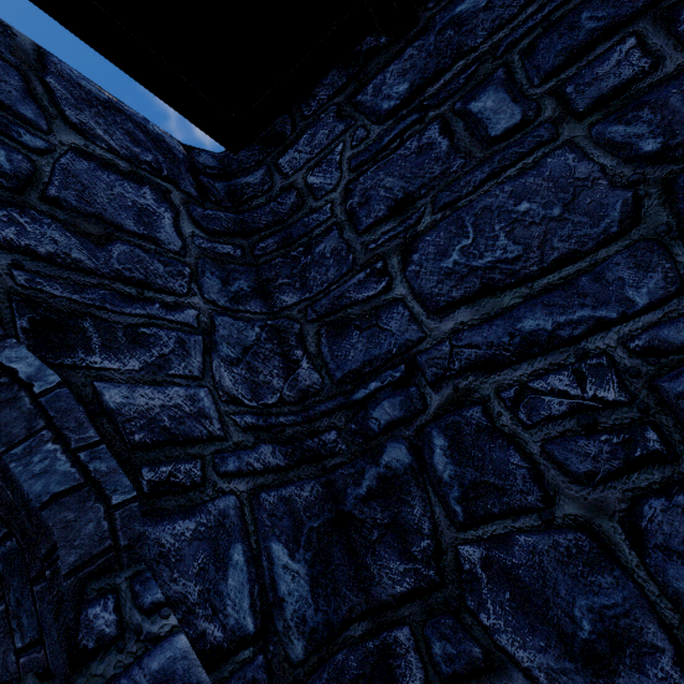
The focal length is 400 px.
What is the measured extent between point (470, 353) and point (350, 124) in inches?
77.1

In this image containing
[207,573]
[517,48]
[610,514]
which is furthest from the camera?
[517,48]

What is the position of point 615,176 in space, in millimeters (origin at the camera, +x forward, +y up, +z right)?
(2055, 863, 1420)

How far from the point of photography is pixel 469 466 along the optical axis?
2.21 metres

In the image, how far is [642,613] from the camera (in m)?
1.78

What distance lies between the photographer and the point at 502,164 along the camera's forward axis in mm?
2353

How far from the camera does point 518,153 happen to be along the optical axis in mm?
2317

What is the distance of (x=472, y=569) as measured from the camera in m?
2.13

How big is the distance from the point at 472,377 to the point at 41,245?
224cm

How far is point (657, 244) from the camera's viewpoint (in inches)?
75.9

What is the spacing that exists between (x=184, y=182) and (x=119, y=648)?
2859mm

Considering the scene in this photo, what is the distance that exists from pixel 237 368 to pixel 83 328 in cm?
91

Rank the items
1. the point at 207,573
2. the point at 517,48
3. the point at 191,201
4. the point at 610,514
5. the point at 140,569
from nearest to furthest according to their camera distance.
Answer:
1. the point at 140,569
2. the point at 207,573
3. the point at 610,514
4. the point at 517,48
5. the point at 191,201

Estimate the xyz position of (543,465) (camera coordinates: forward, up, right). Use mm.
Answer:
(2037, -624, 1024)

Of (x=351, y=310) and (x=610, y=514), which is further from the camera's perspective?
(x=351, y=310)

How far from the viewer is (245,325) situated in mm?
2732

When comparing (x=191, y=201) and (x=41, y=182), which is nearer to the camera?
(x=41, y=182)

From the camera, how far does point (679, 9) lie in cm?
202

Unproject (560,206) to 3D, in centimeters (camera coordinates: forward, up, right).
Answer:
(217, 75, 120)

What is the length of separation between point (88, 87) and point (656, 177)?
3.42 metres

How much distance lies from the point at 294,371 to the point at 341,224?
43.7 inches

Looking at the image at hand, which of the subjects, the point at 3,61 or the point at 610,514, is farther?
the point at 3,61

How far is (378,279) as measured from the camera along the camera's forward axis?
2654 millimetres
